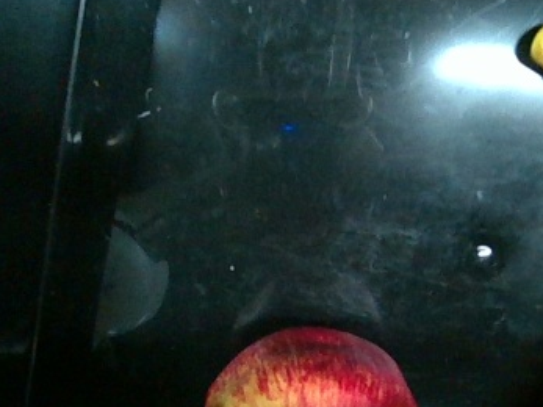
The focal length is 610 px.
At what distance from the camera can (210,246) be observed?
214mm

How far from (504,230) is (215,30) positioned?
0.393 feet

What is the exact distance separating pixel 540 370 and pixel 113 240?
162mm

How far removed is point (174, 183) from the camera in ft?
0.693

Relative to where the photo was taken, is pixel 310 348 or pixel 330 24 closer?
pixel 310 348

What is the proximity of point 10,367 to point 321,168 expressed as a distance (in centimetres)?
12.4

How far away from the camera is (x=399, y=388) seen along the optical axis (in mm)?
175

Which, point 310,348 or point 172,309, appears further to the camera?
point 172,309

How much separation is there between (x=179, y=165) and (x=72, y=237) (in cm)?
4.4

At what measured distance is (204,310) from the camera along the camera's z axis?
0.217 m

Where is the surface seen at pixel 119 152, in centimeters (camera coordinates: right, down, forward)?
(-5.0, -1.7, 21.1)

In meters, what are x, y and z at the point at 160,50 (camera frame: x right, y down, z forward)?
(-0.035, -0.049, 0.205)

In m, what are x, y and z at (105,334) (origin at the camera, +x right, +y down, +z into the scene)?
(-0.058, 0.047, 0.220)

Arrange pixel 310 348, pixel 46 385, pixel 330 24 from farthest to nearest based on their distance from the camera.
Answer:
1. pixel 46 385
2. pixel 330 24
3. pixel 310 348

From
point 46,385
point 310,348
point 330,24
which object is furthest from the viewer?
point 46,385

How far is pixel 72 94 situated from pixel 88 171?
0.025m

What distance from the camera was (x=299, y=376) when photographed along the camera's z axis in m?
0.164

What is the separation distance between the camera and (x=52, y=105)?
204 millimetres

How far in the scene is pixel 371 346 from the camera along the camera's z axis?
20.0cm

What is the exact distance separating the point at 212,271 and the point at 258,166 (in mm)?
40

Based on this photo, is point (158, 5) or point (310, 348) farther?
point (158, 5)

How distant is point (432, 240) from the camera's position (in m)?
0.209

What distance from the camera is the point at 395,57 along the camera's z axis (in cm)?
20.1
